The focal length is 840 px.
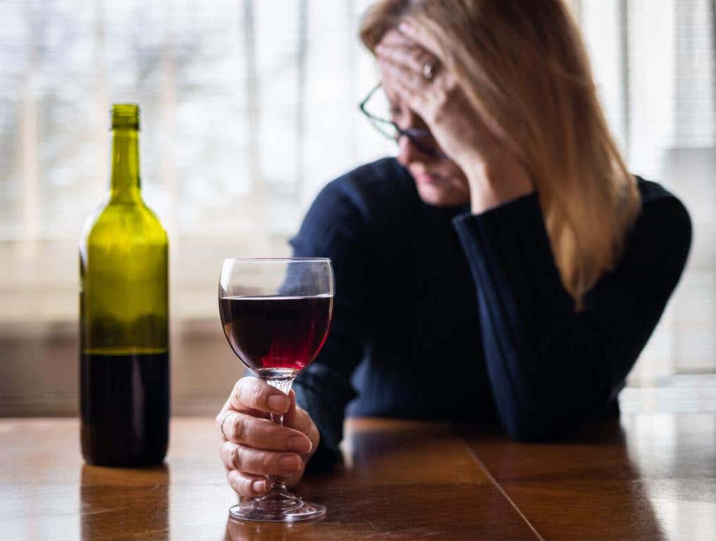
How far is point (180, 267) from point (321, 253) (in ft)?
3.86

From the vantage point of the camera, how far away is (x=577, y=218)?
1.39 m

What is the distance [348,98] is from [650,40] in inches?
37.8

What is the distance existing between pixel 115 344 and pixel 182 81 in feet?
5.46

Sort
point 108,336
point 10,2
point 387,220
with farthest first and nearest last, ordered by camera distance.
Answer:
1. point 10,2
2. point 387,220
3. point 108,336

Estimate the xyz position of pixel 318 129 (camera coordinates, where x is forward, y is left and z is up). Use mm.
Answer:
(2518, 117, 420)

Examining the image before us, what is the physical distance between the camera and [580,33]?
1472 mm

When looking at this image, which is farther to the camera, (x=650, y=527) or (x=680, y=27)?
(x=680, y=27)

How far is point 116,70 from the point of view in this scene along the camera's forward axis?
2486 millimetres

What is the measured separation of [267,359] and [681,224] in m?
0.91

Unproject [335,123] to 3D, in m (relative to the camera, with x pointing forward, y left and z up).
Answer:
(2.52, 0.07, 0.44)

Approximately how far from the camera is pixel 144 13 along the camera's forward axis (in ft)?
8.10

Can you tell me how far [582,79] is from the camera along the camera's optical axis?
1.44m

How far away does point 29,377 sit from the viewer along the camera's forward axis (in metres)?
2.48

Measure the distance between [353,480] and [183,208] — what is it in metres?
1.72

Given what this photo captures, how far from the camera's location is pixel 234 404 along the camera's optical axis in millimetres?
865

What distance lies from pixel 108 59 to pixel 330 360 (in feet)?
5.25

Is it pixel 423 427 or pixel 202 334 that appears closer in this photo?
pixel 423 427

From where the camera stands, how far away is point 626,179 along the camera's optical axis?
1.46m

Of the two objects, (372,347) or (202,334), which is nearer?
(372,347)

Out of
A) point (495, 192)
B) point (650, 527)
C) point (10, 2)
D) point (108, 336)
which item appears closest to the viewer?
point (650, 527)

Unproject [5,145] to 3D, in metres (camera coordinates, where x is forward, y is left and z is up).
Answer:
(2.48, 1.04, 0.37)

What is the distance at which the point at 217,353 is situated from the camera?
8.27ft
